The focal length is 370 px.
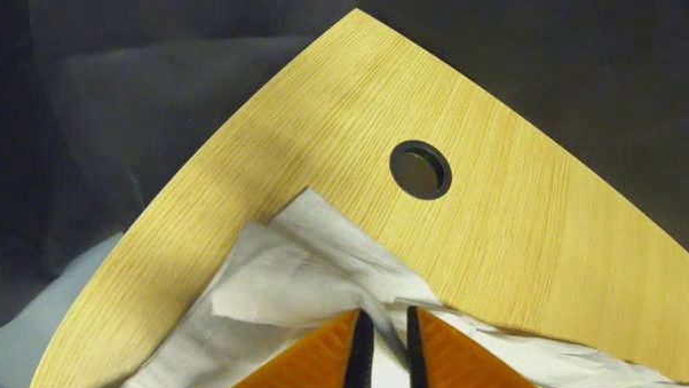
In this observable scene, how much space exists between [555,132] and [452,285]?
0.256 metres

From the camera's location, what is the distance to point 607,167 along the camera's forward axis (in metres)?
0.368

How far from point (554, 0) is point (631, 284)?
1.211ft

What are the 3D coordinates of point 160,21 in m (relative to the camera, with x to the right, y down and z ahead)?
(-0.191, -0.185, 0.294)

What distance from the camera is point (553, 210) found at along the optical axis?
0.335 meters

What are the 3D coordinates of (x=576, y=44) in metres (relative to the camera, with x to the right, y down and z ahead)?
(0.205, -0.149, 0.253)

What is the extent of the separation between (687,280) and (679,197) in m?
0.200

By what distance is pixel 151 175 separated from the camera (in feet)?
1.507

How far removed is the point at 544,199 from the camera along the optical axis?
337 millimetres

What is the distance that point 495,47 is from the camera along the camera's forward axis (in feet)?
1.018

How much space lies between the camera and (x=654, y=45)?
7.87 inches

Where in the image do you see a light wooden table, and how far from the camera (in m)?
(533, 228), 0.315 m

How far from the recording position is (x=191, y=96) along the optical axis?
1.245ft

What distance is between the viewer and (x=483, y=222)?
299mm

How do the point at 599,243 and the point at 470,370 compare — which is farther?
the point at 599,243

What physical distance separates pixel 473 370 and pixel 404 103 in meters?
0.288

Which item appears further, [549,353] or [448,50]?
[448,50]

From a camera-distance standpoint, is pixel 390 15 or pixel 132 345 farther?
pixel 390 15
